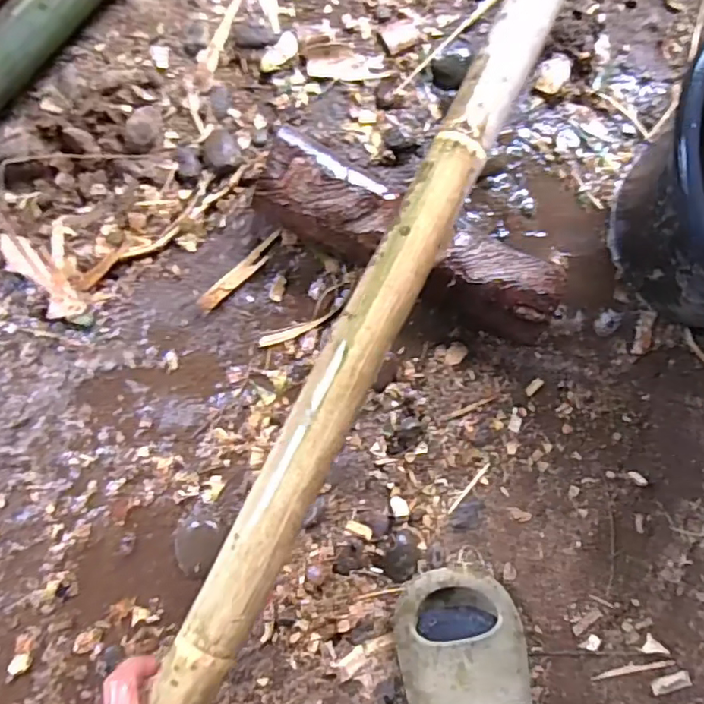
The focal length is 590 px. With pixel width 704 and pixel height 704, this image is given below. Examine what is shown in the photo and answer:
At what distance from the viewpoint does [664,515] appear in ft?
1.807

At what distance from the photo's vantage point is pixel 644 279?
52.1 cm

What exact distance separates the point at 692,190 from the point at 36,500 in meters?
0.554

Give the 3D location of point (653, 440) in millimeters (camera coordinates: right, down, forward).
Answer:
(298, 87, 552)

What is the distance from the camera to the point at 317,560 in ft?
1.687

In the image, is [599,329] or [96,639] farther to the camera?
[599,329]

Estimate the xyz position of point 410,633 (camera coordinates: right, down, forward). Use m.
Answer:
(0.051, 0.241, 0.492)

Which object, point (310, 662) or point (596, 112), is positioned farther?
point (596, 112)

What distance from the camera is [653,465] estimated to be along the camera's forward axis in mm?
550

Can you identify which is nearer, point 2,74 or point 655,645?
point 2,74

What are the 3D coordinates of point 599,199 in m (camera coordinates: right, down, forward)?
(0.243, -0.149, 0.563)

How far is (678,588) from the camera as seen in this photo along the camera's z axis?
547mm

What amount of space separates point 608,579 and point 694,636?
0.110 m

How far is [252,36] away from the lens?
536 millimetres

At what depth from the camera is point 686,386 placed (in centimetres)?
55.6

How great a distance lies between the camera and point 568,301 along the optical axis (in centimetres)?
55.7

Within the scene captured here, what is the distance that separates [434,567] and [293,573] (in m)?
0.124

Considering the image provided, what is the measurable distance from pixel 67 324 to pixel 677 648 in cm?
64.0

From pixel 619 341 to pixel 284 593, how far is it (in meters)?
0.389

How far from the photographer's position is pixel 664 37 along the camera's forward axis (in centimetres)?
57.4

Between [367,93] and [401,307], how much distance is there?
0.734ft
